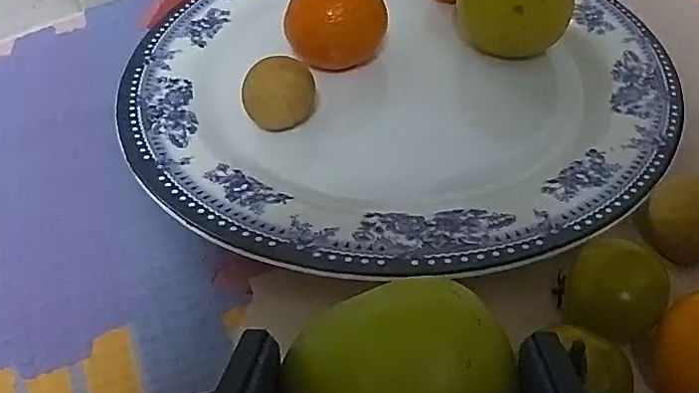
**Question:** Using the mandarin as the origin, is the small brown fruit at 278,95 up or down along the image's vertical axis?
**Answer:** down

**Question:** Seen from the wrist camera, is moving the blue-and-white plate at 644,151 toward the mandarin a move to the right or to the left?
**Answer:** left

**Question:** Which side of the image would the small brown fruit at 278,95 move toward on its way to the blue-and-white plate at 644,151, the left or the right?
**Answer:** right

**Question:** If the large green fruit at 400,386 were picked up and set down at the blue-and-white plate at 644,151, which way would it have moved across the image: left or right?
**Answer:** right

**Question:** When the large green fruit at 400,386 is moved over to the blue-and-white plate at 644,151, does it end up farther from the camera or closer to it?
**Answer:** farther

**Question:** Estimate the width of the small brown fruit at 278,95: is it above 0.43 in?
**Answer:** yes

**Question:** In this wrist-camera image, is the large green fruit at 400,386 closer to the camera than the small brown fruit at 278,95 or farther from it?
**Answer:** closer

